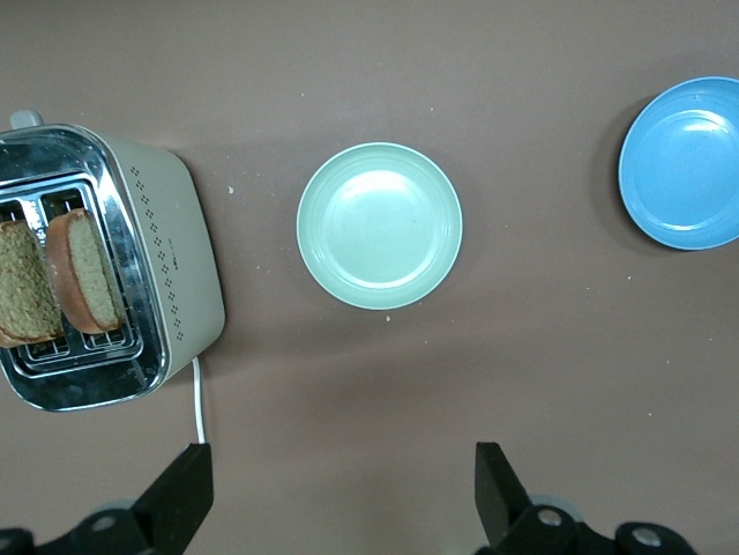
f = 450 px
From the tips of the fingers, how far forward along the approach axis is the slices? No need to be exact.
198mm
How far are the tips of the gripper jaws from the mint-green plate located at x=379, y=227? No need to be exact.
410mm
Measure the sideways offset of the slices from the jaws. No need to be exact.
225mm to the left
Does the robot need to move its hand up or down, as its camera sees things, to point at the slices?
up
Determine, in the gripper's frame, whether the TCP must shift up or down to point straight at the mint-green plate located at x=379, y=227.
up
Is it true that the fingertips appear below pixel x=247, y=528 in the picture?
no
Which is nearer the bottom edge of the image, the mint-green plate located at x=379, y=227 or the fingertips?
the fingertips
